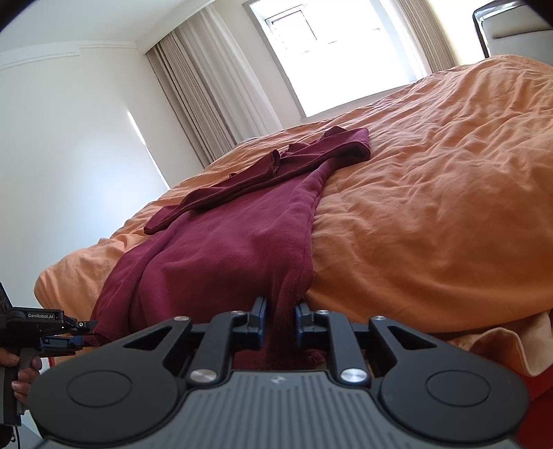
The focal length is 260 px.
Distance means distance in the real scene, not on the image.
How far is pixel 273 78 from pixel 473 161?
2.870m

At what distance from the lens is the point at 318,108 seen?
8.913 ft

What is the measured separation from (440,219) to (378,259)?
5.7 cm

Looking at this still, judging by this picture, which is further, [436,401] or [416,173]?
[416,173]

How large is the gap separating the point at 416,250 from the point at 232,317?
13.1 centimetres

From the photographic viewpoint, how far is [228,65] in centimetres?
234.0

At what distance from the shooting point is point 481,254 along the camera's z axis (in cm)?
12.7

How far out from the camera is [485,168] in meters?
0.154

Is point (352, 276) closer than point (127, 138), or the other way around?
point (352, 276)

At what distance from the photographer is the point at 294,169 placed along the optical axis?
390 mm

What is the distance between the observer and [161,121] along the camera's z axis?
2.465 m

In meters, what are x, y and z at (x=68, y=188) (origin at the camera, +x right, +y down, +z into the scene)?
(-1.555, -0.391, 1.400)

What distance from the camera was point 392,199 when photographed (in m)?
0.201

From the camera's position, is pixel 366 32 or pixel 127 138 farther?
pixel 366 32

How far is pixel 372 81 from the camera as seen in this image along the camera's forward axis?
2639 millimetres

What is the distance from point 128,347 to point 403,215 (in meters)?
0.190

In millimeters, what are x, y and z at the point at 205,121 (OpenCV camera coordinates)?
(-868, -1430, 2725)
